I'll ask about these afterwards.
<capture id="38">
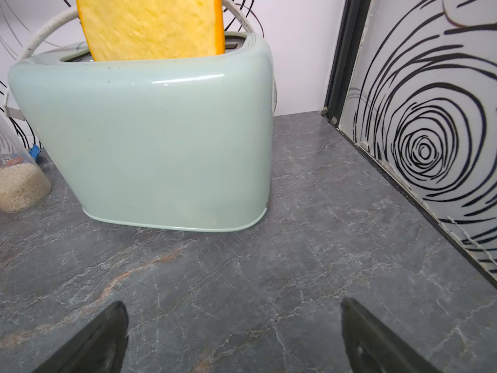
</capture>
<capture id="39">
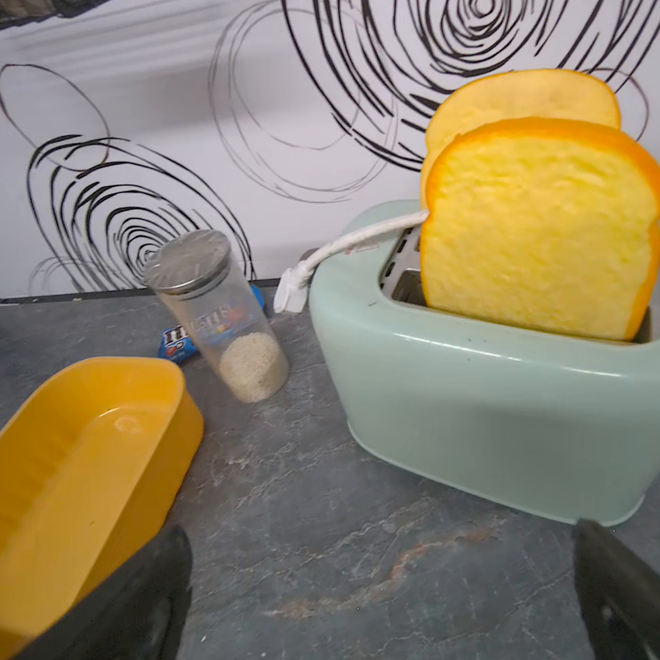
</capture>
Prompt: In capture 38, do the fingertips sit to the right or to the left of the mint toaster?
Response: right

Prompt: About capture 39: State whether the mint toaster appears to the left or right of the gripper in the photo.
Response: right

